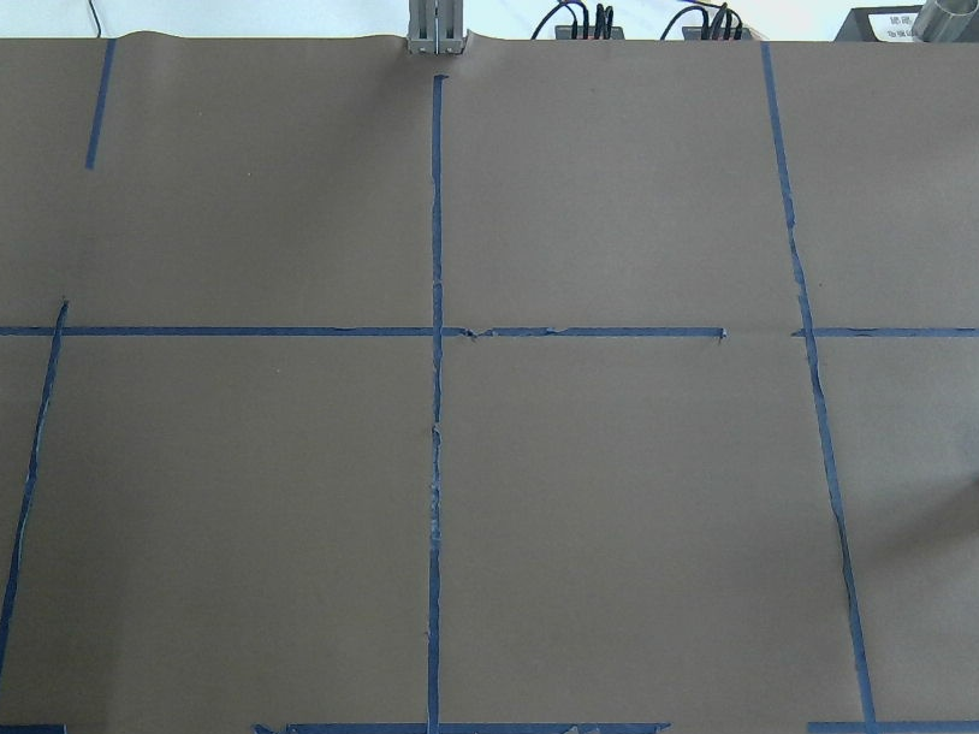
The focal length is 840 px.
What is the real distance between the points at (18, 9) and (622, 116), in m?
0.87
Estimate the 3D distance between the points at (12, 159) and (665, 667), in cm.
90.8
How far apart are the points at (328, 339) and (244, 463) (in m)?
0.16
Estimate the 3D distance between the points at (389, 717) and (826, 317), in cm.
61.5
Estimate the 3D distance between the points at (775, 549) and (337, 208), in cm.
59.1
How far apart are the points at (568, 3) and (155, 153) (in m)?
0.58
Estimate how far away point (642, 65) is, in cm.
102.8
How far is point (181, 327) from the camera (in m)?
0.90
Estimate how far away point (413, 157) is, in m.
0.97
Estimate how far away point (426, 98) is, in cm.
101.3
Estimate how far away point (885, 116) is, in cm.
100.0
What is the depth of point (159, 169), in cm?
97.1
